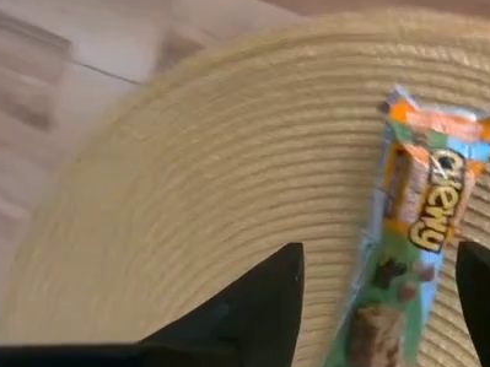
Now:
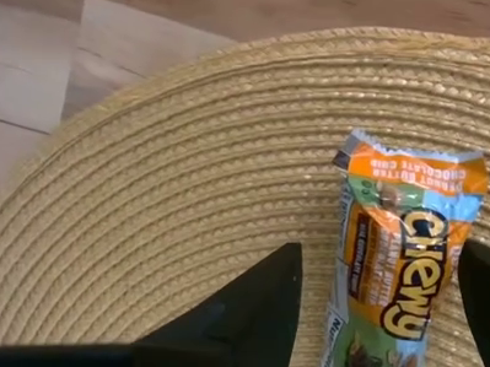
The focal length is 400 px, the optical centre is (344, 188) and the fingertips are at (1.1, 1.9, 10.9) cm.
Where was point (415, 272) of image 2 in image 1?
[438, 196]
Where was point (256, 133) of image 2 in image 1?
[314, 90]
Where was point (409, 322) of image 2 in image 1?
[431, 236]
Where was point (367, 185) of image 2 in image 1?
[404, 128]
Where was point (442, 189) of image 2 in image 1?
[463, 137]
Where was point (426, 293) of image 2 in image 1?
[446, 214]
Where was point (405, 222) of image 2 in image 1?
[433, 157]
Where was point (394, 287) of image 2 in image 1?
[421, 207]
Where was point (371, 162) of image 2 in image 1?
[407, 113]
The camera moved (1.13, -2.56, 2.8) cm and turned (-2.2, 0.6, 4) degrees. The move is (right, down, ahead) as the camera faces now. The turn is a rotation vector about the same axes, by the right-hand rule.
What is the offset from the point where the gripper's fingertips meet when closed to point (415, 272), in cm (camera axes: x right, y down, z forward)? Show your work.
In image 1: (438, 196)
Lens distortion: small
Corrected for the turn = (438, 196) rotated by (2.2, -0.6, -4) degrees = (433, 174)
Disparity in y = 174 - 272 = -98 px
Pixels from centre = 174 - 188 = -14 px
Depth = (focal length * move down - pixels from centre * move ahead) / disparity = (400 * (-2.56) - (-14) * 2.8) / (-98) = (-1024 - (-39.2)) / (-98) = -984.8 / (-98) = 10.0 cm
Right of the camera = (x - centre x) * depth / focal length = (415 - 344) * 10.0 / 400 = 1.8 cm
Down from the camera = (y - centre y) * depth / focal length = (272 - 188) * 10.0 / 400 = 2.1 cm
Offset = (right, down, depth) - fingertips = (1.8, 2.1, 10.0) - (1.1, 1.9, 10.9) = (0.7, 0.2, -0.9) cm
Between the fingers? yes
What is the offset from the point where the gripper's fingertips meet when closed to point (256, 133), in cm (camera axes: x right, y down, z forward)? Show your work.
In image 1: (314, 90)
Lens distortion: small
Corrected for the turn = (314, 90) rotated by (2.2, -0.6, -4) degrees = (302, 76)
Disparity in y = 76 - 133 = -57 px
Pixels from centre = 76 - 188 = -112 px
Depth = (focal length * move down - pixels from centre * move ahead) / disparity = (400 * (-2.56) - (-112) * 2.8) / (-57) = (-1024 - (-313.6)) / (-57) = -710.4 / (-57) = 12.5 cm
Right of the camera = (x - centre x) * depth / focal length = (256 - 344) * 12.5 / 400 = -2.8 cm
Down from the camera = (y - centre y) * depth / focal length = (133 - 188) * 12.5 / 400 = -1.7 cm
Offset = (right, down, depth) - fingertips = (-2.8, -1.7, 12.5) - (1.1, 1.9, 10.9) = (-3.9, -3.6, 1.6) cm
Between the fingers? no
